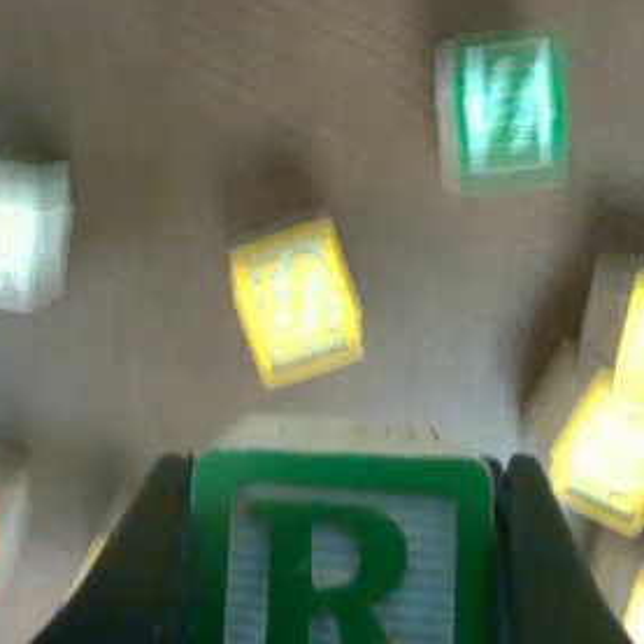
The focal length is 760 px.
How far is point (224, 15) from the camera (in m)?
0.23
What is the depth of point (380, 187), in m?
0.24
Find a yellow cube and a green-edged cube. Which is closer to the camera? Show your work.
Yellow cube: pixel (289, 268), depth ≈ 20.8 cm
Green-edged cube: pixel (345, 535), depth ≈ 6.9 cm
Depths: 6.9 < 20.8
Closer: green-edged cube
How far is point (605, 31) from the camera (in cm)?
23.0
